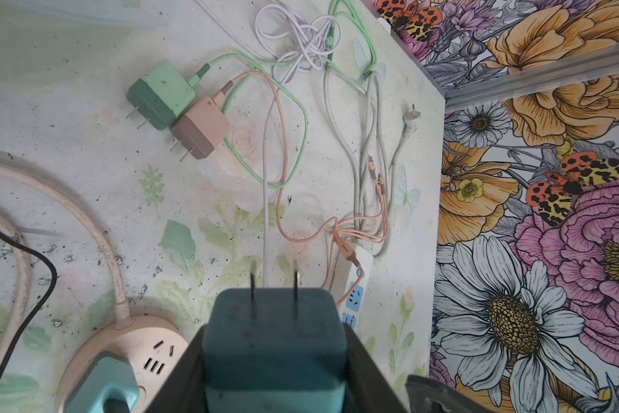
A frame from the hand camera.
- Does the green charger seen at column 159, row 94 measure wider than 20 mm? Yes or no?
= Yes.
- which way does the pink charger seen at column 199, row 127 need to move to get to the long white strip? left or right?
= right
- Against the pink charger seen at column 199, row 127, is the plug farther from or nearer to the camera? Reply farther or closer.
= closer
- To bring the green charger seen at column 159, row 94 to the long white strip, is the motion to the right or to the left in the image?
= right
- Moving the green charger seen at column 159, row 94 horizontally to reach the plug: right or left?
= right
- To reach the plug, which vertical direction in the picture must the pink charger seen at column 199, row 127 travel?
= down
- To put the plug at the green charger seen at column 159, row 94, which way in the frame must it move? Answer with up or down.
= up
